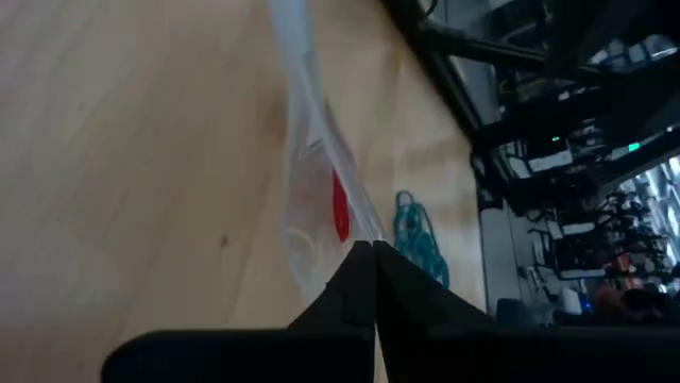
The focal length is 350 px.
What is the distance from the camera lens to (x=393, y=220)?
300mm

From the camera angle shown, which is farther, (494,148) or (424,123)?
(494,148)

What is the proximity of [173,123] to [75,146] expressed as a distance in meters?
0.04

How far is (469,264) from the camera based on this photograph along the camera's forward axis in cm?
43.8

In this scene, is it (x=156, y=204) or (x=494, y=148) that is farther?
(x=494, y=148)

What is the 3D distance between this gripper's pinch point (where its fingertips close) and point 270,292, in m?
0.09

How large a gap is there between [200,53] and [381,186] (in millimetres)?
176

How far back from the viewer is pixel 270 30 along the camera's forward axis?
0.742 ft

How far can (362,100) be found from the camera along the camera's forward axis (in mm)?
308

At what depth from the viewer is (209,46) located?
182 millimetres

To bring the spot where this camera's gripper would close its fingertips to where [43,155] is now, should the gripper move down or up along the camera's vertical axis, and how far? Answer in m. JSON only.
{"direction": "up", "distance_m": 0.032}

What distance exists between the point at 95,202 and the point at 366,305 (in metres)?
0.11

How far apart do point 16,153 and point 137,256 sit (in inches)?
1.95

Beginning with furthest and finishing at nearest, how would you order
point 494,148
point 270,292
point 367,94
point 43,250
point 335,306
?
point 494,148
point 367,94
point 270,292
point 43,250
point 335,306

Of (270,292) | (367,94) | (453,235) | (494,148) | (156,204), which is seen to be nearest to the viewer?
(156,204)

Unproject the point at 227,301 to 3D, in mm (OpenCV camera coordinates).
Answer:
(-52, 48, 155)

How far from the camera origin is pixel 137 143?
13.9 centimetres

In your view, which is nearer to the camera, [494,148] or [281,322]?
[281,322]

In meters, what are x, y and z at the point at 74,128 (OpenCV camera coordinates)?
(-0.096, -0.024, 0.123)

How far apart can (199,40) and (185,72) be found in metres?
0.02

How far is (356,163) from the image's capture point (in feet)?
0.90

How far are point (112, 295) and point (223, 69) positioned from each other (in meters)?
0.12

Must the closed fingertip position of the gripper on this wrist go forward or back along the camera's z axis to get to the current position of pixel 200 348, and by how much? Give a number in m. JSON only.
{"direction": "back", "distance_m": 0.074}

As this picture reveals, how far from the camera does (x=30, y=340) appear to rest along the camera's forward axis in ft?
0.33

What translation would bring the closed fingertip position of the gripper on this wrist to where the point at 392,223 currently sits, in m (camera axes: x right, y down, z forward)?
(0.033, 0.006, 0.188)

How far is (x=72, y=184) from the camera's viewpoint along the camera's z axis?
0.388 ft

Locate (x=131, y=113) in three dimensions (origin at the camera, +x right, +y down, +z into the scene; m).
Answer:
(-0.087, -0.033, 0.140)
